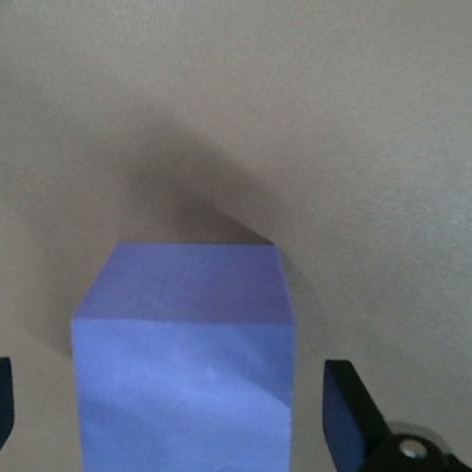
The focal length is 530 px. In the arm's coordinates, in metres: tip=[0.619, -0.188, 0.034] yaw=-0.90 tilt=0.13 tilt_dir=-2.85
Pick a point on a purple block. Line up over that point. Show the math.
Purple block: at (186, 340)
Spot straight below the gripper: (167, 389)
Error right in the picture ≈ 0.009 m
Error up in the picture ≈ 0.027 m
Picture right, in the arm's axes = (cos(yaw), sin(yaw)) = (cos(-0.90), sin(-0.90)) = (0.622, -0.783)
Picture up, in the arm's axes = (-sin(yaw), cos(yaw)) = (0.783, 0.622)
Move = error right × picture right + error up × picture up = 0.009 × (0.622, -0.783) + 0.027 × (0.783, 0.622) = (0.027, 0.010) m
New position = tip + move = (0.619, -0.188) + (0.027, 0.010) = (0.646, -0.178) m
Length of the move = √(0.027² + 0.010²) = 0.029 m
Already lined up (within 0.02 m)? 0.029 ≥ 0.02, so no
